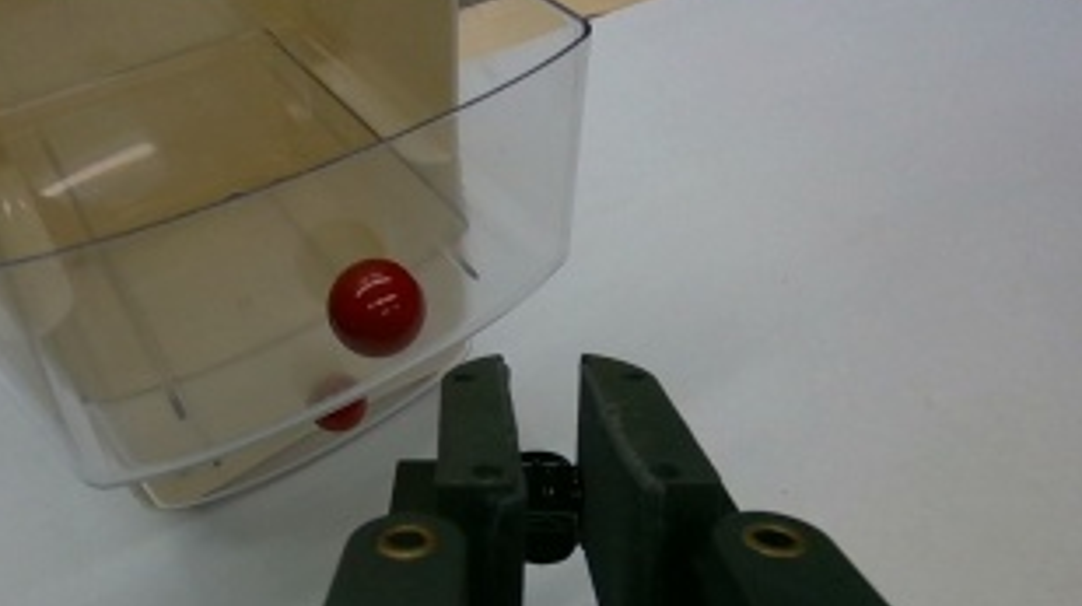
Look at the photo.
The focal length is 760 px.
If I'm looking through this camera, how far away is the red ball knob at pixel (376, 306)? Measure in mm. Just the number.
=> 130
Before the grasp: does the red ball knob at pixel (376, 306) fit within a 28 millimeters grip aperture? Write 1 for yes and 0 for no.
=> 1
